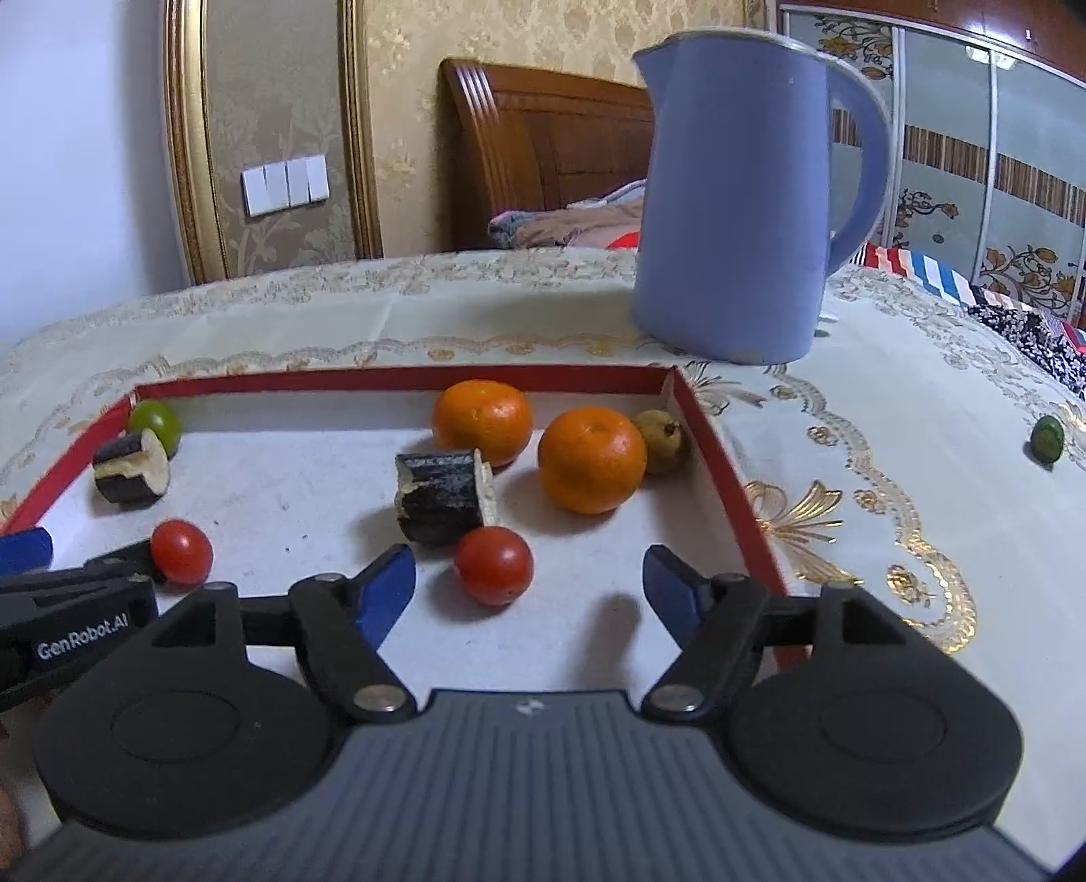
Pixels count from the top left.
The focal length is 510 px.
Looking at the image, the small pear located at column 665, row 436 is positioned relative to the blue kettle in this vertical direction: down.
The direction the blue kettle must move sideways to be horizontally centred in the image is left.
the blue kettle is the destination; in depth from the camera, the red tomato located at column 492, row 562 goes farther
